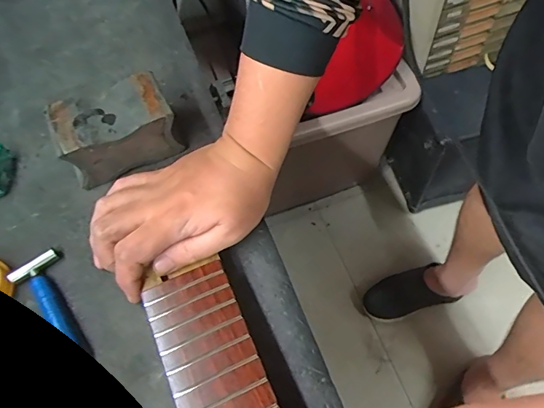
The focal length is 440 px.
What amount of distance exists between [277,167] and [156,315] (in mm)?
159

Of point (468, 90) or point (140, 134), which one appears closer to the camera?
point (140, 134)

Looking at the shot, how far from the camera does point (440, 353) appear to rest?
41.01 inches

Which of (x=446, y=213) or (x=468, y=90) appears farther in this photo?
(x=446, y=213)

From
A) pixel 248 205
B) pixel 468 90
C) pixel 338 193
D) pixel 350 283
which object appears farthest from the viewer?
pixel 338 193

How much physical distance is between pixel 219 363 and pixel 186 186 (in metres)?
0.142

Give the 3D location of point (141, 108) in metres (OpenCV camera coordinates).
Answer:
(-0.119, -0.087, 0.404)

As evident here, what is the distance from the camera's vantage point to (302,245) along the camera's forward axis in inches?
48.34

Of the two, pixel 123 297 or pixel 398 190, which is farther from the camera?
pixel 398 190

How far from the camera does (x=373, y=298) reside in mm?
1064

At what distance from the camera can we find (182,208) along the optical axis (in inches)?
14.00

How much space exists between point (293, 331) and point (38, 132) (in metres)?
0.343

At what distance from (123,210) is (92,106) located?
0.390 ft

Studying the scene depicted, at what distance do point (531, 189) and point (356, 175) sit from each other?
2.515 ft

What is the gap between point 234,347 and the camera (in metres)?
0.319

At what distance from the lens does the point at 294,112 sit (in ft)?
1.193

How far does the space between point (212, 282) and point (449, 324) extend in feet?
2.934

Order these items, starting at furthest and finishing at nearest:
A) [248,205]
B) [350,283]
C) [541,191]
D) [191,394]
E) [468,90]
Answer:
[350,283] > [468,90] > [541,191] > [248,205] > [191,394]

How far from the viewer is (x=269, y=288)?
371 millimetres

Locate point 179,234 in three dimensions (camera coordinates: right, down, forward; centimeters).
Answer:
(-7.4, 2.4, 35.4)

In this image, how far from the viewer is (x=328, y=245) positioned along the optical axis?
122.9cm

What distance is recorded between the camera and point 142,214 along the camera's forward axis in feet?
1.173

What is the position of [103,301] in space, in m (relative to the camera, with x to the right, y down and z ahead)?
(-0.142, 0.083, 0.377)
